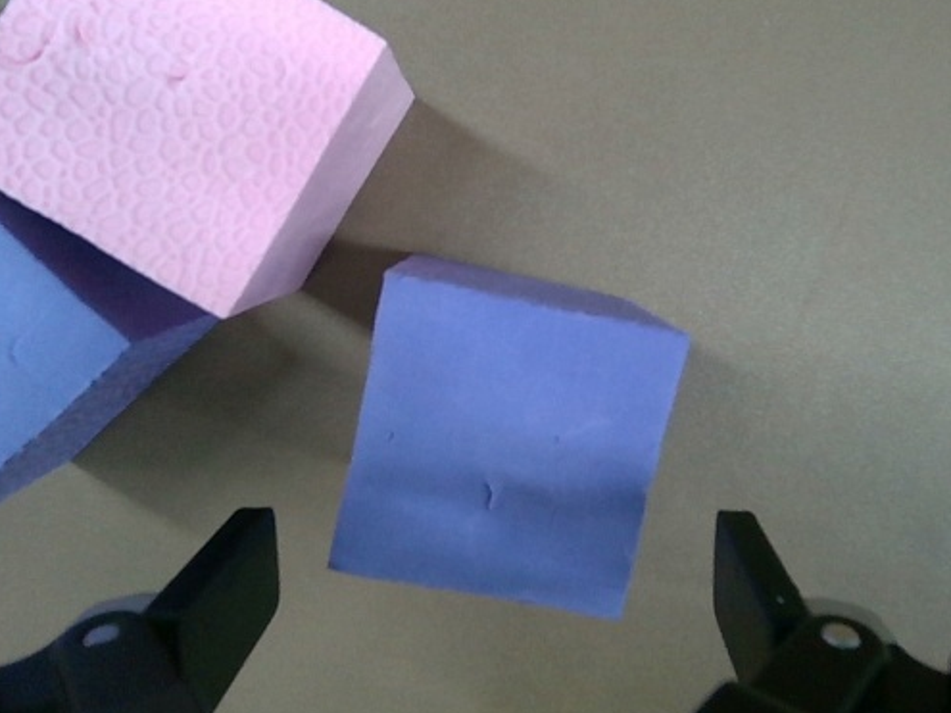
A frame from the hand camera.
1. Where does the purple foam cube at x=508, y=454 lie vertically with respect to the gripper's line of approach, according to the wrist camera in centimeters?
3.2 up
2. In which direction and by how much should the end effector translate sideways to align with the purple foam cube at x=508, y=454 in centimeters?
0.4 to the right
